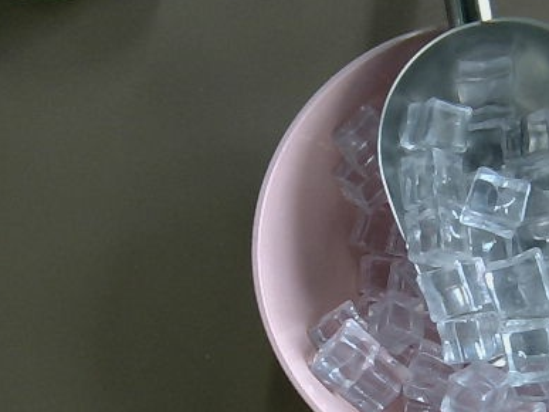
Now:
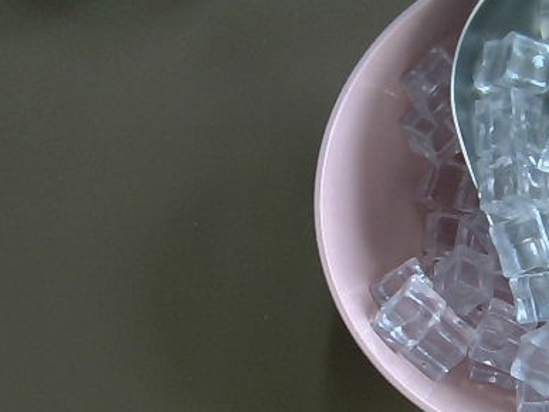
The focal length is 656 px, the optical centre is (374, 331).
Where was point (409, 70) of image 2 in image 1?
[339, 127]
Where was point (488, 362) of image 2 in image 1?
[421, 399]
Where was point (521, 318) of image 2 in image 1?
[448, 360]
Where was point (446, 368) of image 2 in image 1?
[381, 406]
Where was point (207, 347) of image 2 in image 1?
[150, 387]
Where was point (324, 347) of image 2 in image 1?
[265, 384]
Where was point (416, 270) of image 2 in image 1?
[351, 314]
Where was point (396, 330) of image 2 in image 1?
[334, 371]
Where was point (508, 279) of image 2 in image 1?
[435, 323]
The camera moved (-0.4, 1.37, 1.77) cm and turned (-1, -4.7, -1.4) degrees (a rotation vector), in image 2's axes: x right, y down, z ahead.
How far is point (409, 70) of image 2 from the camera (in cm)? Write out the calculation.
Match in image 1: (339, 127)
Lens distortion: small
Corrected for the turn = (339, 127) rotated by (1, 4.7, 1.4) degrees = (398, 114)
Shift in y = 114 - 70 = 44 px
Pixels from centre = 114 - 331 = -217 px
Depth = (focal length * move down - pixels from centre * move ahead) / shift = (656 * 1.37 - (-217) * 1.77) / 44 = (898.72 - (-384.09)) / 44 = 1282.81 / 44 = 29.2 cm
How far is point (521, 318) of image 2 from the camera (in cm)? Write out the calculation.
Match in image 1: (448, 360)
Lens distortion: small
Corrected for the turn = (448, 360) rotated by (1, 4.7, 1.4) degrees = (502, 351)
Shift in y = 351 - 318 = 33 px
Pixels from centre = 351 - 331 = 20 px
Depth = (focal length * move down - pixels from centre * move ahead) / shift = (656 * 1.37 - 20 * 1.77) / 33 = (898.72 - 35.4) / 33 = 863.32 / 33 = 26.2 cm
